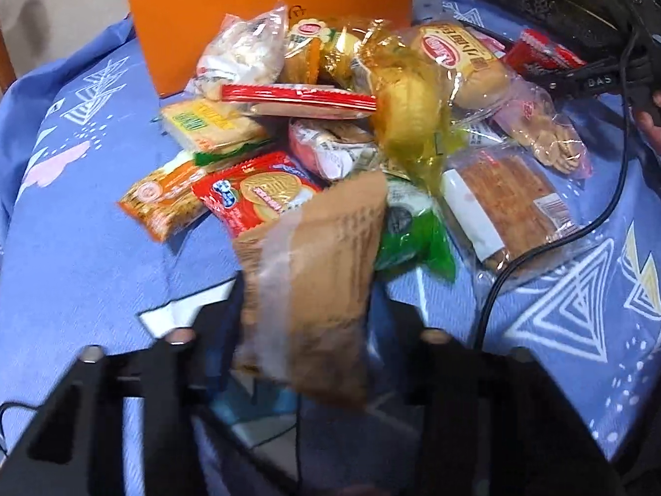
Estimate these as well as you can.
Query: Does the blue cloth at (62,271) need to move down or up in the image so that it reaches the orange box at (177,10)?
Result: up
Query: If the gripper picked up the brown packet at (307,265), would it bring it closer to the camera or farther from the camera to place it at the orange box at (177,10)?
Result: farther
Query: For a robot that picked up the brown packet, which way would it carry it to reach the blue cloth at (62,271), left or right in the frame?
Result: left
Query: When the orange box at (177,10) is moved to the brown packet, is the motion up or down in the image?
Result: down
Query: In terms of width, is the brown packet larger than 10 centimetres?
Result: nope
Query: Is the brown packet a place that the blue cloth at (62,271) reaches by moving closer to the camera or farther from the camera?
Result: closer
